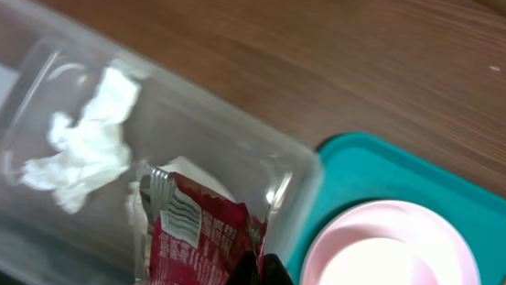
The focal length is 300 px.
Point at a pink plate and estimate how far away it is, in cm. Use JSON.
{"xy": [391, 273], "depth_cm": 31.7}
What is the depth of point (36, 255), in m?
0.285
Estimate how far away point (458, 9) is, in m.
0.342
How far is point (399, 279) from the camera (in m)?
0.317
